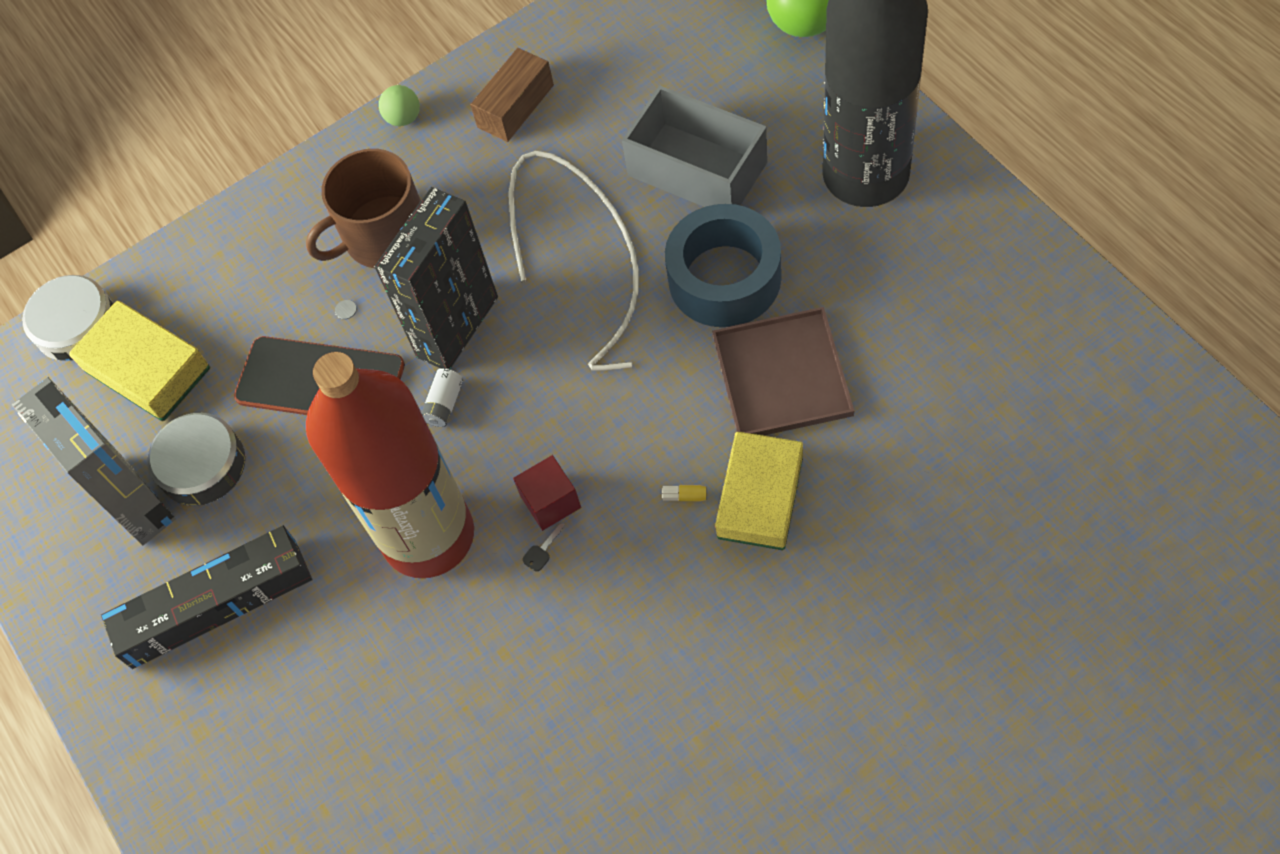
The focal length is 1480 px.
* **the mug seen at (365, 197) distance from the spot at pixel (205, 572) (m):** 0.43
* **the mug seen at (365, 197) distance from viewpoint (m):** 1.53
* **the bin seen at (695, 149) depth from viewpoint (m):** 1.53
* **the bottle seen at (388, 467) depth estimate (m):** 1.15
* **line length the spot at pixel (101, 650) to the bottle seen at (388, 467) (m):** 0.39
